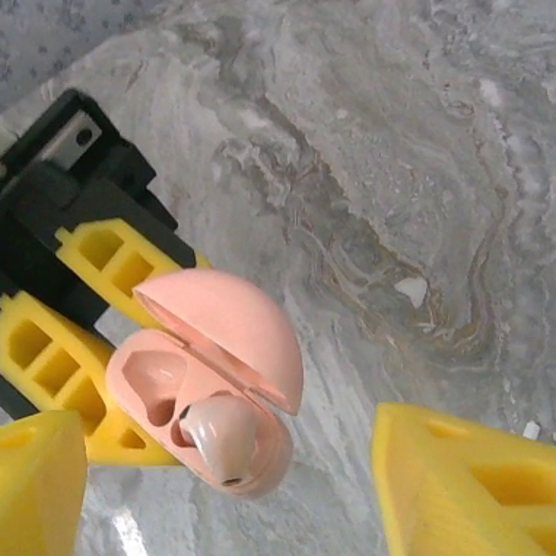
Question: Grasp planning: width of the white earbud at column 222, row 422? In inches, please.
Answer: 0.5

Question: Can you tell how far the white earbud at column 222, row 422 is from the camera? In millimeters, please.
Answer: 113

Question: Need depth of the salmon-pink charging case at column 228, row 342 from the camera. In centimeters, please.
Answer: 11.6

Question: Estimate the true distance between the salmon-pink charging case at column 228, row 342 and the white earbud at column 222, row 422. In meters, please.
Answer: 0.016

